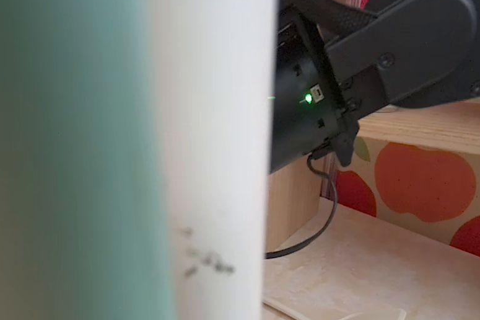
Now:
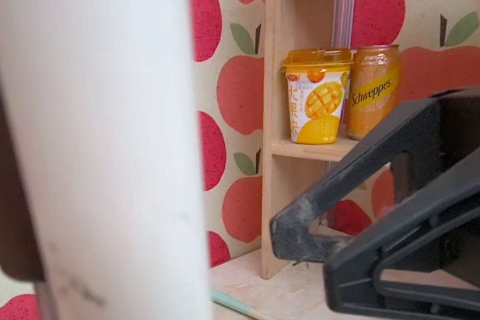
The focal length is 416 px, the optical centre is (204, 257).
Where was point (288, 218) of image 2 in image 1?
moved
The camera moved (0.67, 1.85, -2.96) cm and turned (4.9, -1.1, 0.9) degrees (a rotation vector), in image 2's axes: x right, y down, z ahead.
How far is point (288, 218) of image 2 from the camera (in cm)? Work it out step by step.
In image 1: it moved, so can't triangulate
Depth by eye ~ 13.7 cm
